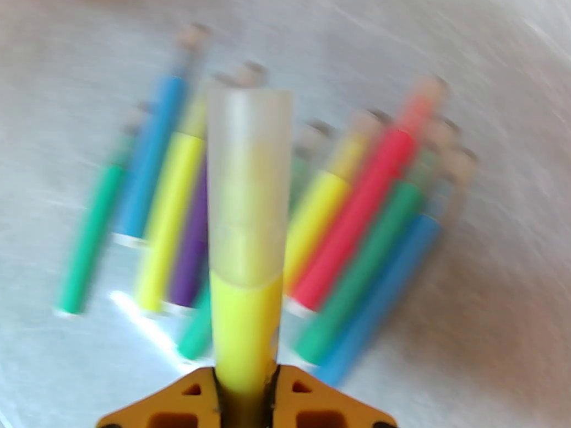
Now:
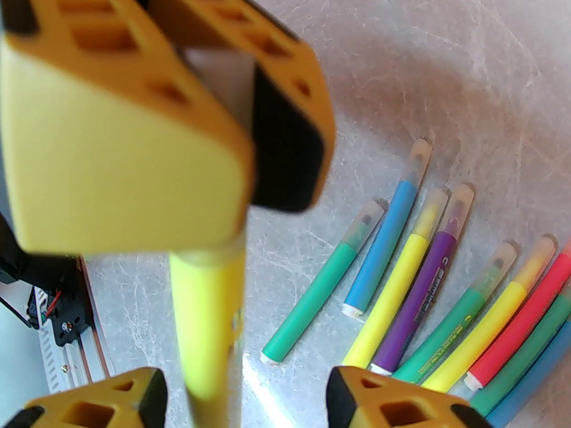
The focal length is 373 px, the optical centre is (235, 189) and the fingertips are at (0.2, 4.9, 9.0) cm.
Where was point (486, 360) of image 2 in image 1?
[313, 280]
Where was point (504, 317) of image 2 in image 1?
[327, 221]
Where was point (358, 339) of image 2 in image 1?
[147, 272]
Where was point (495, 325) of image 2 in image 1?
[316, 233]
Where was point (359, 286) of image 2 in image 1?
[134, 209]
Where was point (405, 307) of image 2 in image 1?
[189, 225]
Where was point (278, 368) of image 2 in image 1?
[80, 321]
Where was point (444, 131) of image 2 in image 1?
[220, 13]
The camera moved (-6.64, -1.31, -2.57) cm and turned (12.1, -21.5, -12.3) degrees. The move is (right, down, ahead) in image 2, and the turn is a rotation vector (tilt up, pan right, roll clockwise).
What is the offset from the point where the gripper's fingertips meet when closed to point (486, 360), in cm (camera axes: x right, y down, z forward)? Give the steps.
In image 1: (313, 280)
Lens distortion: too large to triangulate
Estimated depth ≈ 15.4 cm
Right of the camera ≈ 14.2 cm
Down from the camera ≈ 9.7 cm
From the fingertips = (right, down, depth) - fingertips = (14.2, 9.7, 15.4) - (0.2, 4.9, 9.0) = (14.0, 4.8, 6.4) cm
Between the fingers? no
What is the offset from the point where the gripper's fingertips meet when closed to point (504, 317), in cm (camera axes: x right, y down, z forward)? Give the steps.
In image 1: (327, 221)
Lens distortion: too large to triangulate
Estimated depth ≈ 16.1 cm
Right of the camera ≈ 15.7 cm
Down from the camera ≈ 7.5 cm
From the fingertips = (right, down, depth) - fingertips = (15.7, 7.5, 16.1) - (0.2, 4.9, 9.0) = (15.5, 2.6, 7.1) cm
Between the fingers? no
